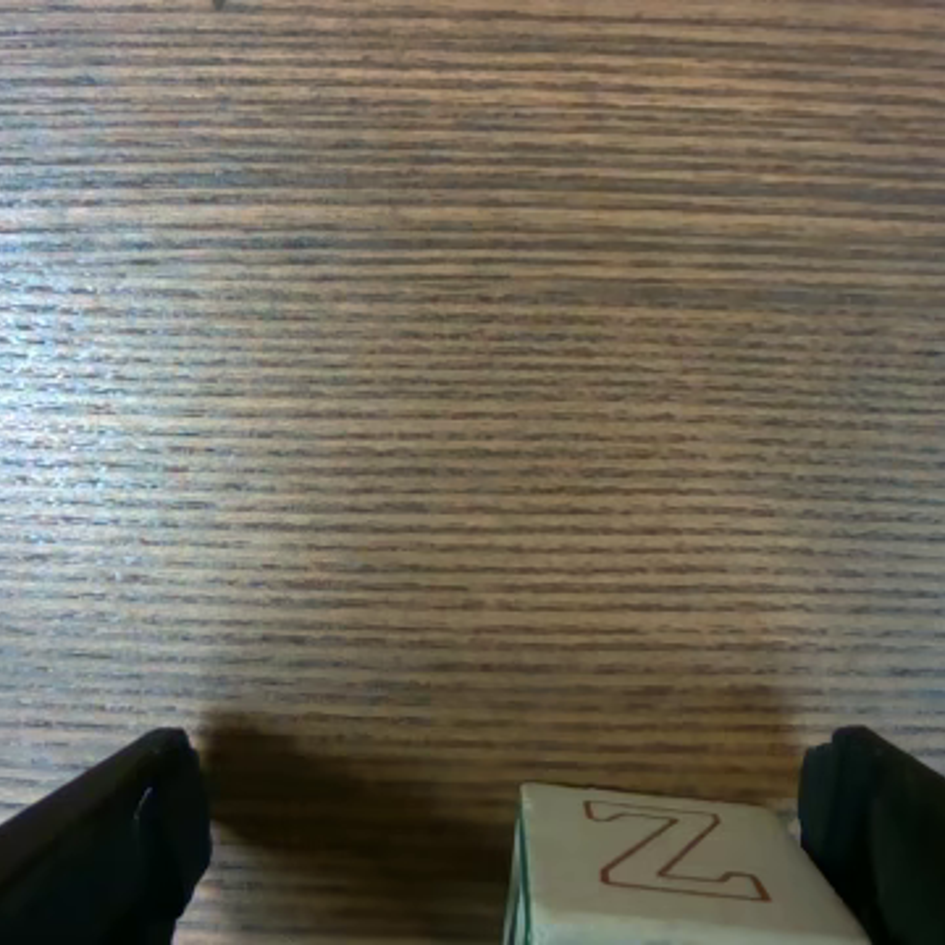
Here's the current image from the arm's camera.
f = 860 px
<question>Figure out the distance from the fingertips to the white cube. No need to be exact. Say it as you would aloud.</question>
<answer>two centimetres</answer>
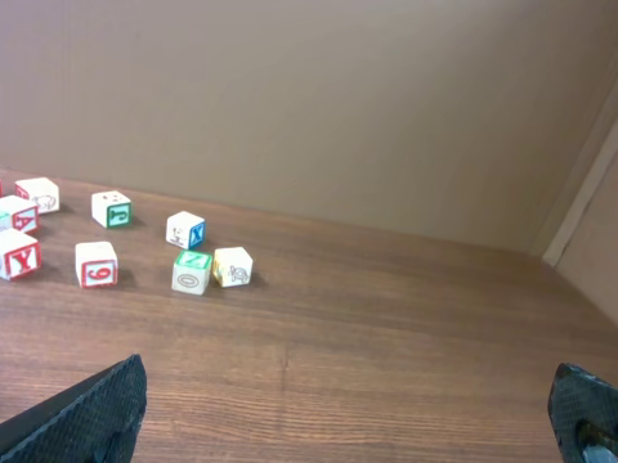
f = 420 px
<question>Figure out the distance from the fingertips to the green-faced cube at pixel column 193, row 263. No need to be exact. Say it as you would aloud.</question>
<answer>thirty-four centimetres</answer>
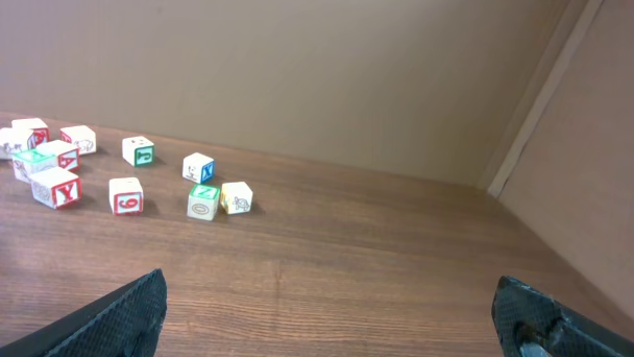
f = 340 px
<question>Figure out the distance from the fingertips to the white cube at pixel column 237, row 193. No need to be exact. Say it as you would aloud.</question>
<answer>thirty-five centimetres</answer>
